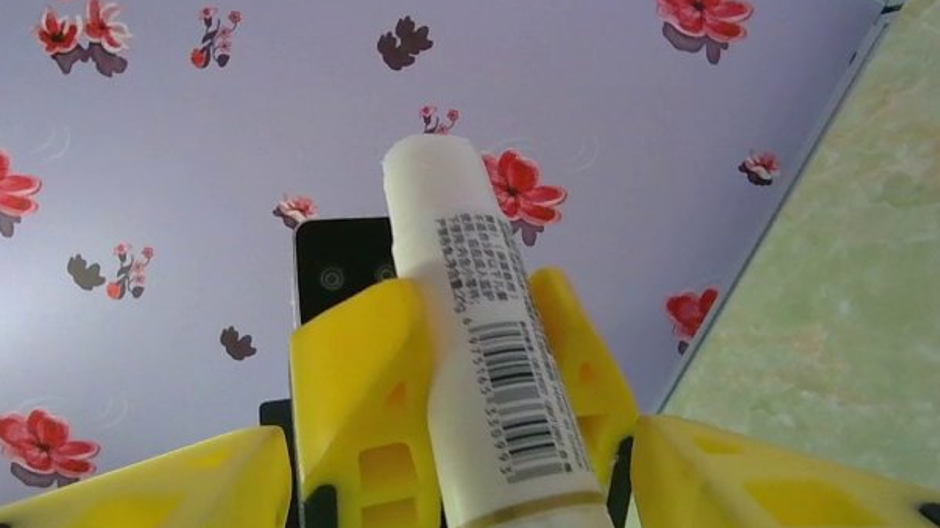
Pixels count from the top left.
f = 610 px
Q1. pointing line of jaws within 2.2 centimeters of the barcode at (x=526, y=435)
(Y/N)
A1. Y

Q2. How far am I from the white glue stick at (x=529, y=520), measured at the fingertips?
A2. The distance separating the white glue stick at (x=529, y=520) from the fingertips is 1.4 centimeters.

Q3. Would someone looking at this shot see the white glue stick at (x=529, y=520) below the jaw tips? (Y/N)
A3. Y.

